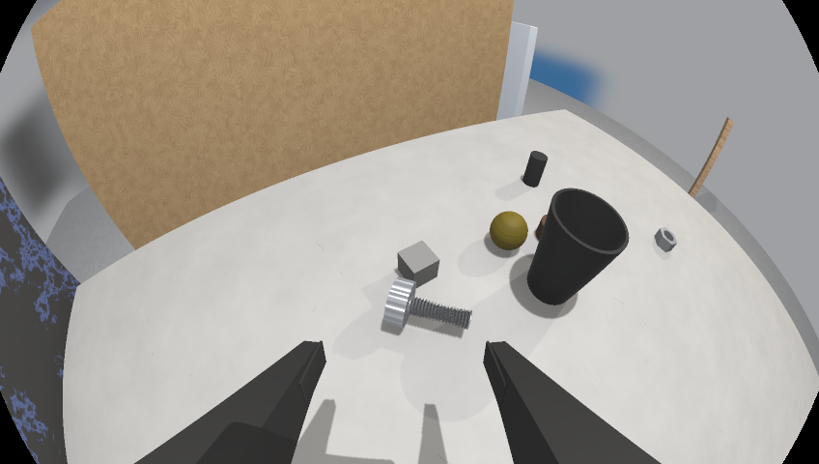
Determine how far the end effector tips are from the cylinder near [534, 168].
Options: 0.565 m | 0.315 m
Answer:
0.315 m
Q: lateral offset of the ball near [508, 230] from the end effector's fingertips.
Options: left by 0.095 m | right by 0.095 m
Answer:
right by 0.095 m
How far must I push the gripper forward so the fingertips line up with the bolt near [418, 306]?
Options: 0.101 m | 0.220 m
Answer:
0.101 m
